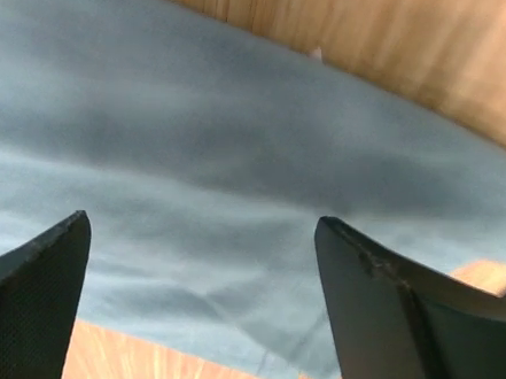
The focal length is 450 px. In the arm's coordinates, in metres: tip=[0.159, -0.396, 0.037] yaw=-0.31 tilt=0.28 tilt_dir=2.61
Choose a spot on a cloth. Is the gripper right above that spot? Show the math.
Cloth: at (28, 90)
Spot straight below the gripper: (219, 185)
Gap right in the picture ≈ -0.066 m
Gap up in the picture ≈ 0.029 m
Picture right, in the arm's axes = (cos(yaw), sin(yaw)) = (cos(-0.31), sin(-0.31)) = (0.952, -0.305)
Picture up, in the arm's axes = (-sin(yaw), cos(yaw)) = (0.305, 0.952)
Move = gap right × picture right + gap up × picture up = -0.066 × (0.952, -0.305) + 0.029 × (0.305, 0.952) = (-0.054, 0.048) m
Goal = tip + move = (0.159, -0.396) + (-0.054, 0.048) = (0.105, -0.348) m
Distance to move = √((-0.054)² + 0.048²) = 0.072 m
Lined up (within 0.02 m)? 0.072 ≥ 0.02, so no
